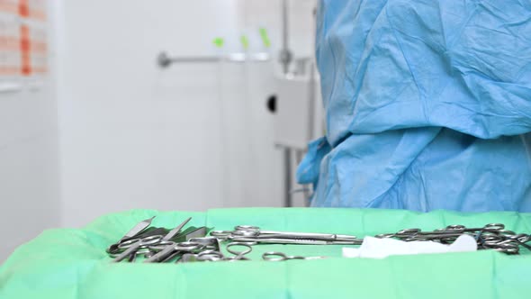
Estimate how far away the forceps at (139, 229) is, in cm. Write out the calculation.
Edges: (121, 240), (155, 216)
Actual size ≈ 4.4 cm
Size in pixels = sqrt((155 - 121)^2 + (240 - 216)^2) = 42 px
Focal length ≈ 670 px
Depth = focal length * actual size / size in pixels = 670 * 4.4 / 42 = 70.2 cm
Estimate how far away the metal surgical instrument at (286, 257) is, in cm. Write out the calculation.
Edges: (261, 257), (324, 257)
Actual size ≈ 5.7 cm
Size in pixels = 324 - 261 = 63 px
Depth = focal length * actual size / size in pixels = 670 * 5.7 / 63 = 60.6 cm
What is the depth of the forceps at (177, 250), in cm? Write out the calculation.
Edges: (144, 262), (202, 244)
Actual size ≈ 5.6 cm
Size in pixels = sqrt((202 - 144)^2 + (262 - 244)^2) = 61 px
Depth = focal length * actual size / size in pixels = 670 * 5.6 / 61 = 61.5 cm
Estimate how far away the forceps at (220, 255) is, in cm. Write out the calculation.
Edges: (194, 254), (249, 253)
Actual size ≈ 4.8 cm
Size in pixels = sqrt((249 - 194)^2 + (254 - 253)^2) = 55 px
Depth = focal length * actual size / size in pixels = 670 * 4.8 / 55 = 58.5 cm
